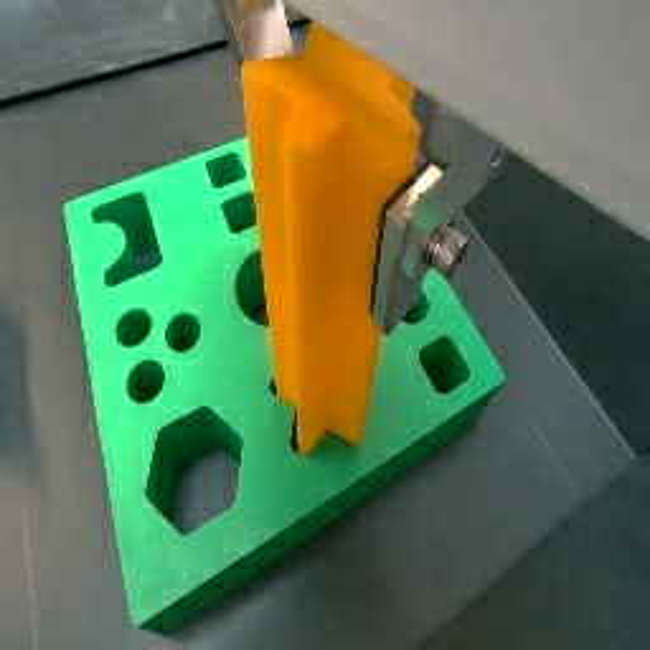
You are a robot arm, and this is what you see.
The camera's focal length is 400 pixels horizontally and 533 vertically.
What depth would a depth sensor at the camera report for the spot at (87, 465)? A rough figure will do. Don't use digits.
Twenty-six centimetres
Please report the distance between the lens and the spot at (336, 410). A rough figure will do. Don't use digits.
Twenty centimetres
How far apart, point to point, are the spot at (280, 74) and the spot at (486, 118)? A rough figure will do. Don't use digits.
Seven centimetres
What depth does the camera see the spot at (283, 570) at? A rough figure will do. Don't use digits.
Twenty-four centimetres
